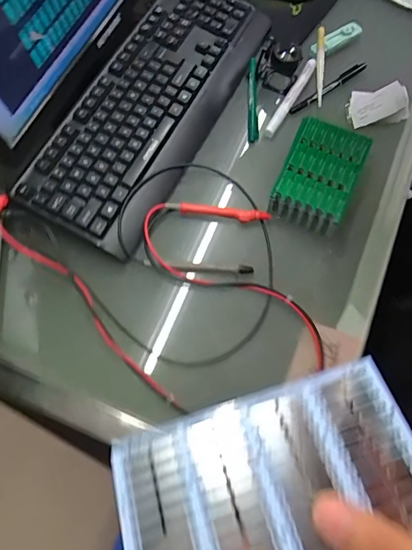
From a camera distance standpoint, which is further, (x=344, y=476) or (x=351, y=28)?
(x=351, y=28)

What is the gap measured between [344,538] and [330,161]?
0.426 metres

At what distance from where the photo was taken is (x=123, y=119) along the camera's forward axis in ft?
1.700

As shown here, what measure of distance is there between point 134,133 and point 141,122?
0.062 feet

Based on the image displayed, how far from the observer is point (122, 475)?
0.203 metres

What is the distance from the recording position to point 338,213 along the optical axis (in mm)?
482

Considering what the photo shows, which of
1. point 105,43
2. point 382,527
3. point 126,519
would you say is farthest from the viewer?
point 105,43

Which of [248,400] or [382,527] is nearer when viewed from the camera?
[382,527]

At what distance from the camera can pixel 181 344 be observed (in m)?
0.462

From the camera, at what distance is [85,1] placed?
47.0 centimetres

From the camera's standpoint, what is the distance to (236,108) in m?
0.597

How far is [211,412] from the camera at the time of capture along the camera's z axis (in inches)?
8.30

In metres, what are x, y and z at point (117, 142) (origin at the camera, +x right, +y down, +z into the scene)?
(-0.110, -0.164, 0.509)

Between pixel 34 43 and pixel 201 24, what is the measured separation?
0.831ft

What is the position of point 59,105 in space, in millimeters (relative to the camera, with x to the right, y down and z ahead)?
(-176, -203, 491)

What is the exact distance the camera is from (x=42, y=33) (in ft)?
1.433

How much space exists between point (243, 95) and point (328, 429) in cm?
52.2

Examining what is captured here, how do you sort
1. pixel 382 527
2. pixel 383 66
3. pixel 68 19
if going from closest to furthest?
1. pixel 382 527
2. pixel 68 19
3. pixel 383 66

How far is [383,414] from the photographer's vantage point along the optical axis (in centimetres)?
19.7

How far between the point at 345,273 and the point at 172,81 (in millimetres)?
402

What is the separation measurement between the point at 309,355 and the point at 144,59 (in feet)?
1.428

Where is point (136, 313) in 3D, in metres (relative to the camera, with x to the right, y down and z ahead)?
(-0.083, 0.046, 0.488)

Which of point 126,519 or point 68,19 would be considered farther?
point 68,19
